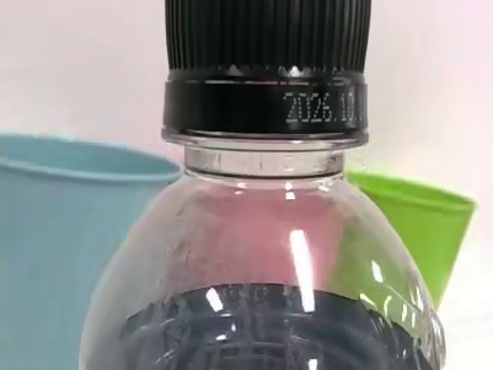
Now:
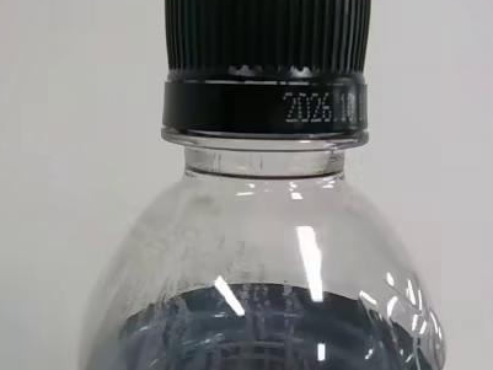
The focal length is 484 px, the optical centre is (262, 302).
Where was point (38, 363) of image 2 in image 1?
[150, 56]
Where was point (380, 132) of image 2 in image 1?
out of view
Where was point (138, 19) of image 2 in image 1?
out of view
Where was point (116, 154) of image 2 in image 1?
out of view
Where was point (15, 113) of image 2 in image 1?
out of view
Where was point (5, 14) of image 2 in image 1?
out of view
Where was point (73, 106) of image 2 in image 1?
out of view
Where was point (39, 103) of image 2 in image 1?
out of view
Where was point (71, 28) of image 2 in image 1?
out of view
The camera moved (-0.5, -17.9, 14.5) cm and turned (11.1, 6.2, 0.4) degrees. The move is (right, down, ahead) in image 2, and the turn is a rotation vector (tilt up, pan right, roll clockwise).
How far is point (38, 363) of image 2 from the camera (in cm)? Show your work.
In image 1: (150, 56)
Lens distortion: small
Corrected for the turn = (150, 56) rotated by (-11.1, -6.2, -0.4) degrees = (102, 160)
Parallax in y = 160 − 363 = -203 px
Pixels from centre = 160 − 302 = -142 px
Depth = (focal length × move down − pixels from centre × move ahead) / parallax = (484 × (-17.9) − (-142) × 14.5) / (-203) = (-8663.6 − (-2059)) / (-203) = -6604.6 / (-203) = 32.5 cm
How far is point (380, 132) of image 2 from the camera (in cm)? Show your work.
In image 1: out of view, so can't triangulate
Depth ≈ 40.9 cm
